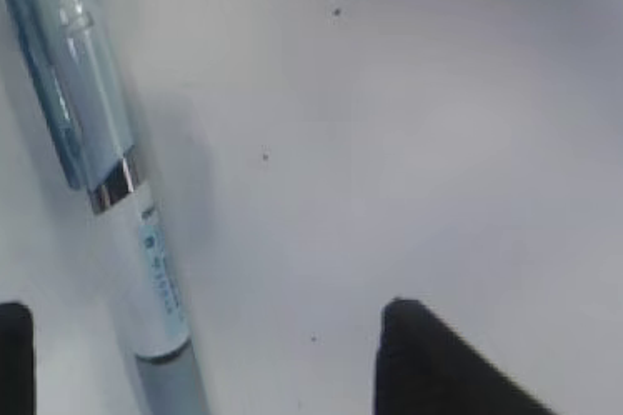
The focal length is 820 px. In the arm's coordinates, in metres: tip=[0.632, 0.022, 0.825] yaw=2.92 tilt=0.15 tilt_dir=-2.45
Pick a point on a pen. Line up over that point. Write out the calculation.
Pen: pixel (109, 187)
Where the gripper would land: (185, 250)
Gap right in the picture: about -0.014 m
Gap up in the picture: about 0.017 m
Picture right, in the arm's axes = (cos(yaw), sin(yaw)) = (cos(2.92), sin(2.92)) = (-0.976, 0.220)
Picture up, in the arm's axes = (-sin(yaw), cos(yaw)) = (-0.220, -0.976)
Move = gap right * picture right + gap up * picture up = -0.014 * (-0.976, 0.220) + 0.017 * (-0.220, -0.976) = (0.010, -0.020) m
New position = tip + move = (0.632, 0.022) + (0.010, -0.020) = (0.642, 0.002) m
Length of the move = sqrt(0.010^2 + (-0.020)^2) = 0.022 m
Already lined up (within 0.02 m)? 0.022 >= 0.02, so no
